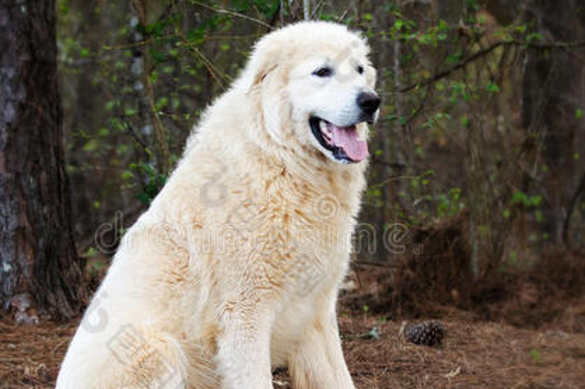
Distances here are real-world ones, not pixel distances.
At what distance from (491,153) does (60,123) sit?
13.7ft

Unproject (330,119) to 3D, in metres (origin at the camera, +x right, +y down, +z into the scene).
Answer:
(0.18, -0.35, 3.43)

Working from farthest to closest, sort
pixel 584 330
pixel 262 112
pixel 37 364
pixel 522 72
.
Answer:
pixel 522 72
pixel 584 330
pixel 37 364
pixel 262 112

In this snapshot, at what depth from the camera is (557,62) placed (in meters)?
8.37

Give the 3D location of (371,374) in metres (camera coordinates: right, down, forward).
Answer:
(0.53, 1.22, 4.85)

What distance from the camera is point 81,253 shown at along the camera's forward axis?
6.43 meters

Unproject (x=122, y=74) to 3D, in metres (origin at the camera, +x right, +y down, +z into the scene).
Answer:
(-1.53, -1.08, 6.47)

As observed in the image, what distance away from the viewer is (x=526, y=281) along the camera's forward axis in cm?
662

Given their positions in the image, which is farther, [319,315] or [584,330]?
[584,330]

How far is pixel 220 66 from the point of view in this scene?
7489 millimetres

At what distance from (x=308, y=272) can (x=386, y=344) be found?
85.4 inches

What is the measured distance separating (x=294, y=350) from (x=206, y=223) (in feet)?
2.70

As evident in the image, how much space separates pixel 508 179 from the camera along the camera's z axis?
23.4ft

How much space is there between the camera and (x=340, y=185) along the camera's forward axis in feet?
11.7

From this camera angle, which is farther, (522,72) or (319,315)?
(522,72)

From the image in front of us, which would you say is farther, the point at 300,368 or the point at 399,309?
the point at 399,309

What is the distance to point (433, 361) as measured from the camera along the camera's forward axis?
198 inches

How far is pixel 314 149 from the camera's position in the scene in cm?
353

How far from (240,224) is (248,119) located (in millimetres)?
574

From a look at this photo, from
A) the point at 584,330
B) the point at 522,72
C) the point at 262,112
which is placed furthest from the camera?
the point at 522,72

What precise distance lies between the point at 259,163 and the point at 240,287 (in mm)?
608

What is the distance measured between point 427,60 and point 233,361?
475 cm

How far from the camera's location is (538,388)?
457 cm
